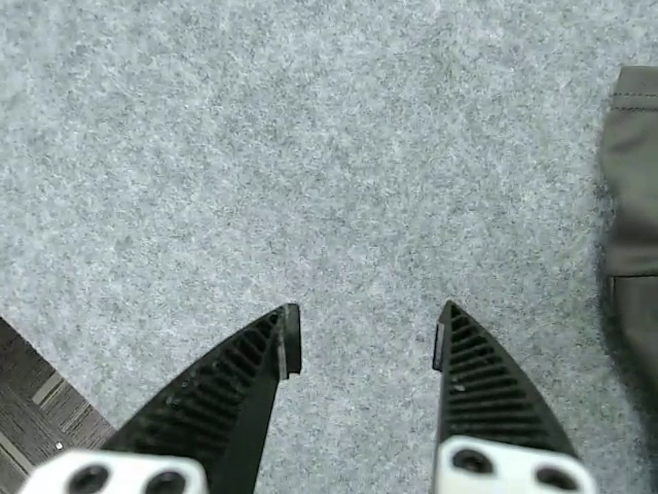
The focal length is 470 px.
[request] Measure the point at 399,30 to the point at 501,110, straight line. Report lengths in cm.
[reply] 6.0 cm
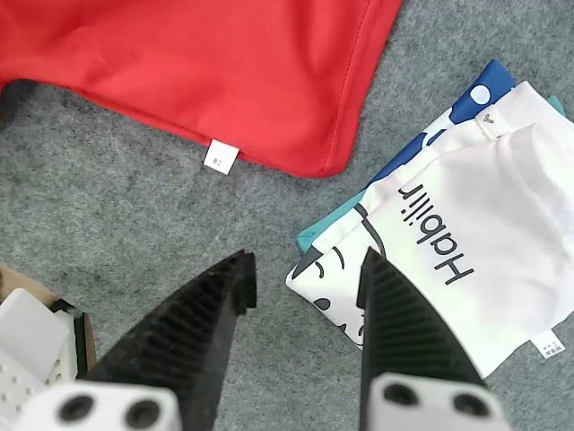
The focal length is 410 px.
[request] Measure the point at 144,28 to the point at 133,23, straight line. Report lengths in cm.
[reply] 0.6 cm
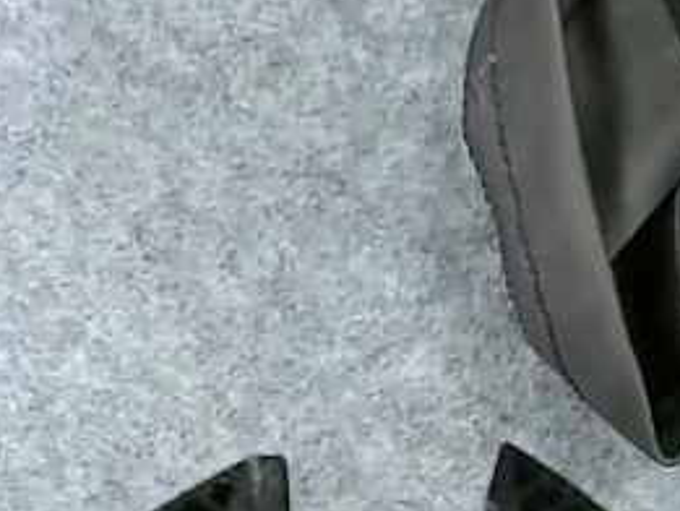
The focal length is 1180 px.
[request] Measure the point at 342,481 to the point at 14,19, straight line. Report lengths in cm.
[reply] 10.4 cm
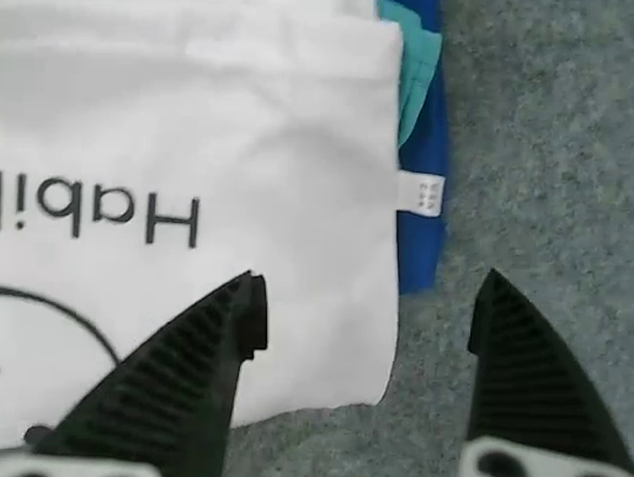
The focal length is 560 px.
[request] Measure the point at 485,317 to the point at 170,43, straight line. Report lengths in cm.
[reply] 10.5 cm
